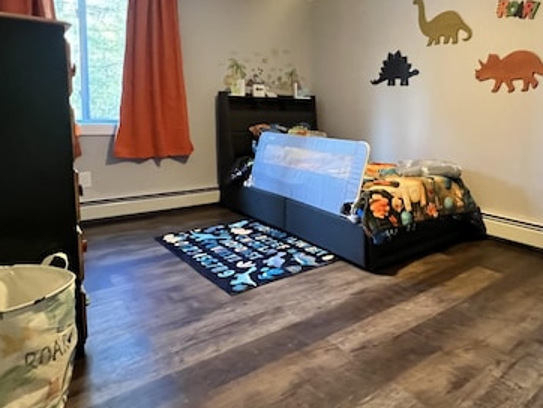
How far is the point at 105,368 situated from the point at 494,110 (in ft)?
9.08

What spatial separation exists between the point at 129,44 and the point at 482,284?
326cm

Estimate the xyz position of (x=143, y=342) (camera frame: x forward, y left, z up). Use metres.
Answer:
(1.84, 0.49, -0.54)

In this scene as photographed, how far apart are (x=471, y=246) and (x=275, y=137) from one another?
70.8 inches

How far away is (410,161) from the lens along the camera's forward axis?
3.28 m

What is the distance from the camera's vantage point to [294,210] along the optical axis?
3006 mm

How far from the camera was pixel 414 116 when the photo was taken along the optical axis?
3.33 metres

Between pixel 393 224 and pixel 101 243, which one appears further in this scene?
pixel 101 243

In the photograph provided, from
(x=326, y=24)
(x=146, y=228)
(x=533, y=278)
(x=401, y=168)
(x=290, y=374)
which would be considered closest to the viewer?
(x=290, y=374)

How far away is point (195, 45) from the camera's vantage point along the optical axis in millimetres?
3849

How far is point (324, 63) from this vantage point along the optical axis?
170 inches

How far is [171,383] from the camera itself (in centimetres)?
158

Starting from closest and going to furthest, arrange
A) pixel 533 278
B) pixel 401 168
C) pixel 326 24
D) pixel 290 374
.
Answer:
pixel 290 374 → pixel 533 278 → pixel 401 168 → pixel 326 24

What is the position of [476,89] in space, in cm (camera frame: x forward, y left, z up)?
(278, -160, 89)

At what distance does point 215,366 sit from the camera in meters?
1.64

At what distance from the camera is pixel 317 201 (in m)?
2.77

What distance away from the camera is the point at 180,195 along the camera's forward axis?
4.06 m

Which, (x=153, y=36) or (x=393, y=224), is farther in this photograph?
(x=153, y=36)

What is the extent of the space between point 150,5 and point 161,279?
7.94ft

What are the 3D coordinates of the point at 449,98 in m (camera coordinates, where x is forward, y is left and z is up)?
(2.99, -1.47, 0.87)

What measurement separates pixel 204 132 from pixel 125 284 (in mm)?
2006

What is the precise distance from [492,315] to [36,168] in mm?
1979

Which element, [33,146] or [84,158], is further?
[84,158]
